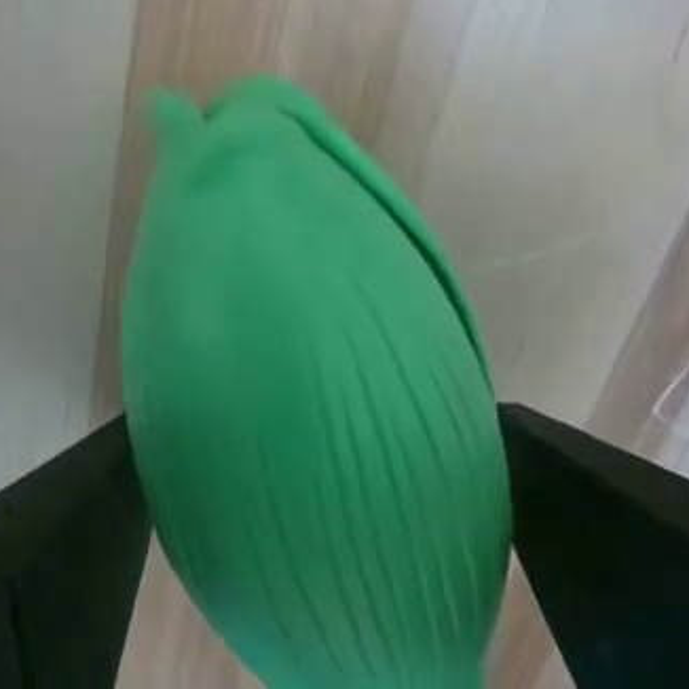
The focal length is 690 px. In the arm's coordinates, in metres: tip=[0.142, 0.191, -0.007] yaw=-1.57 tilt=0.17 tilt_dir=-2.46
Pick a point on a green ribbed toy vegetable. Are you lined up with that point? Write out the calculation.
Green ribbed toy vegetable: at (311, 394)
Where the gripper would land: (326, 431)
Gap right in the image ≈ -0.008 m
Gap up in the image ≈ 0.026 m
Image right, in the arm's axes = (cos(yaw), sin(yaw)) = (cos(-1.57), sin(-1.57)) = (0.001, -1.000)
Image up, in the arm's axes = (-sin(yaw), cos(yaw)) = (1.000, 0.001)
Move = gap right × image right + gap up × image up = -0.008 × (0.001, -1.000) + 0.026 × (1.000, 0.001) = (0.026, 0.008) m
Target = tip + move = (0.142, 0.191) + (0.026, 0.008) = (0.168, 0.199) m
Length of the move = √(0.026² + 0.008²) = 0.027 m
Lined up (within 0.02 m)? 0.027 ≥ 0.02, so no
